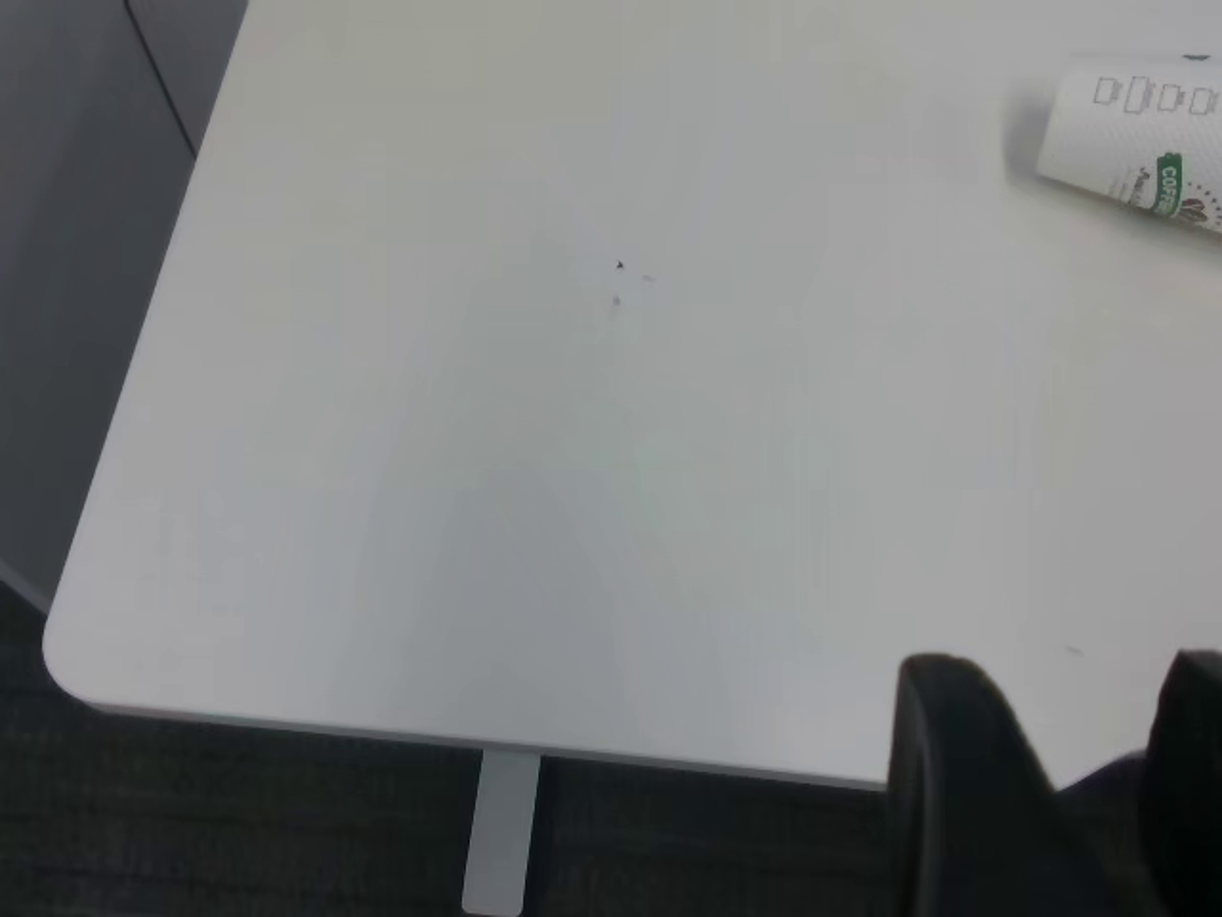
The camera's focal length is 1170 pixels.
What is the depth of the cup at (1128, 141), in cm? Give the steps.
Real size ≈ 6.6 cm
Edges: (1128, 58), (1128, 205)
Size in the image = 205 − 58 = 147 px
Distance = focal length × real size / size in the image = 1170 × 6.6 / 147 = 52.5 cm
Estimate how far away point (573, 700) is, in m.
0.46
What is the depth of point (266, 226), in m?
0.56
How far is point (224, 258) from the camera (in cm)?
55.5
